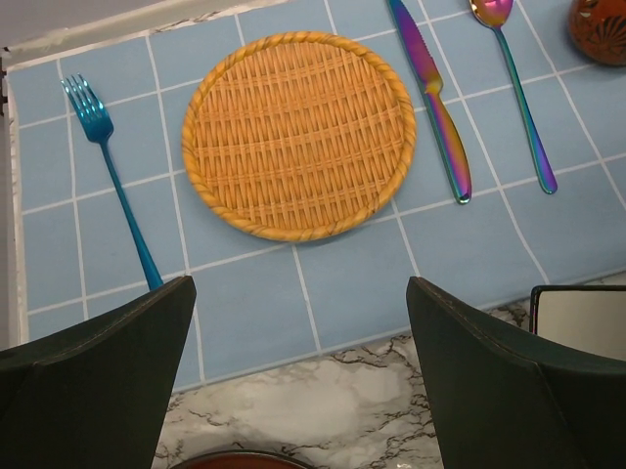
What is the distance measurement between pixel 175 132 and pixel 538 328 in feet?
0.983

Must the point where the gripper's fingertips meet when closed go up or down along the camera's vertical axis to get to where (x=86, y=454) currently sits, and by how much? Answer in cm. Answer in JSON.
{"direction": "down", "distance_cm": 2.8}

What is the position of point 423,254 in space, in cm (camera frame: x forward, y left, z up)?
(28.1, -7.9, -1.1)

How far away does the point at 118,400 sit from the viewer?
0.309ft

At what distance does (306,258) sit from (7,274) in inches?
9.73

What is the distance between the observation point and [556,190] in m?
0.287

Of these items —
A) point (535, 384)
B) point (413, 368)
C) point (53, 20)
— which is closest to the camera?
point (535, 384)

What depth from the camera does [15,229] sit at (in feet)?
1.009

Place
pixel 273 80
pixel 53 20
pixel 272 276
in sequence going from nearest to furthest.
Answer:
1. pixel 272 276
2. pixel 273 80
3. pixel 53 20

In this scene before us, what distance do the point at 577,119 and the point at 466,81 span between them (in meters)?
0.092

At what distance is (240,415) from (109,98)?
11.31 inches

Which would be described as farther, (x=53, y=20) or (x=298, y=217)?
(x=53, y=20)

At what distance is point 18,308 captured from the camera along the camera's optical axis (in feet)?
0.958

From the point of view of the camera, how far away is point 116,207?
12.03 inches

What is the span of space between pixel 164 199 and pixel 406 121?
0.648 ft

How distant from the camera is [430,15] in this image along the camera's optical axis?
13.26 inches

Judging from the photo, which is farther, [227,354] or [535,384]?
[227,354]

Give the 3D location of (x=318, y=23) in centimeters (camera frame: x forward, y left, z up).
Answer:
(34.1, -0.2, 19.3)

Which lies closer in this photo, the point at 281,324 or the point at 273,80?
the point at 281,324

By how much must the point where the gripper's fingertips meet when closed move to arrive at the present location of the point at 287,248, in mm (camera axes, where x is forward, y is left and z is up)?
(139, 15, 12)

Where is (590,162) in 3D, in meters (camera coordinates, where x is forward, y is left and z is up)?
(0.292, -0.212, 0.059)

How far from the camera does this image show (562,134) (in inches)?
11.79

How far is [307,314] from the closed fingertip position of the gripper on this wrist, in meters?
0.130

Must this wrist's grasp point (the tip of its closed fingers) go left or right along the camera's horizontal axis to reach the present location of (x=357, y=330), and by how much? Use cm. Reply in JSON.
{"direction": "right", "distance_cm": 3.6}

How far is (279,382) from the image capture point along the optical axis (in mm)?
265

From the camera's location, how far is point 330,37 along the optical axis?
0.309m

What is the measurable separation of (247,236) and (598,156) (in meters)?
0.277
